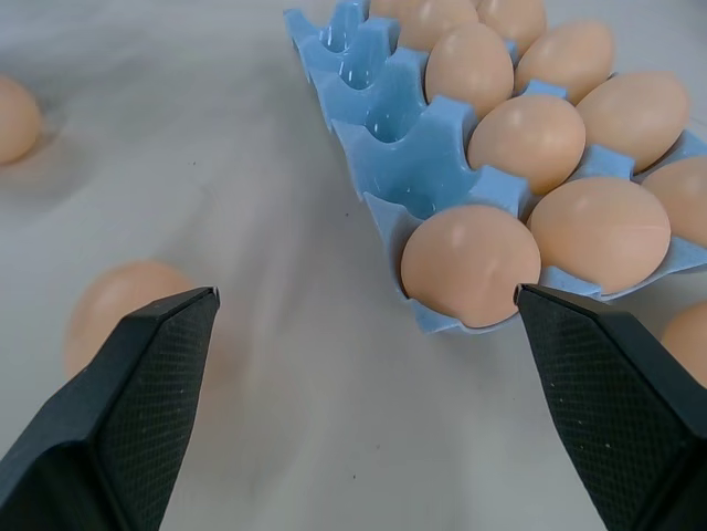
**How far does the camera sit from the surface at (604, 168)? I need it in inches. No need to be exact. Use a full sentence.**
In this image, the depth of the surface at (604, 168) is roughly 7 in.

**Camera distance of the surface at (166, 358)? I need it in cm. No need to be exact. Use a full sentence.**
In this image, the depth of the surface at (166, 358) is roughly 7 cm.

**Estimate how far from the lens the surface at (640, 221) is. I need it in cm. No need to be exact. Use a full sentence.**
In this image, the depth of the surface at (640, 221) is roughly 14 cm.

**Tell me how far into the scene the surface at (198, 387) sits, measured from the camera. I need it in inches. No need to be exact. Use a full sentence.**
From where the picture was taken, the surface at (198, 387) is about 4 in away.

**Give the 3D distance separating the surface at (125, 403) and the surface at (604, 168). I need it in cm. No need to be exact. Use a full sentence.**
The real-world distance between the surface at (125, 403) and the surface at (604, 168) is approximately 19 cm.

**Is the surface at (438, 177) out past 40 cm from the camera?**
no

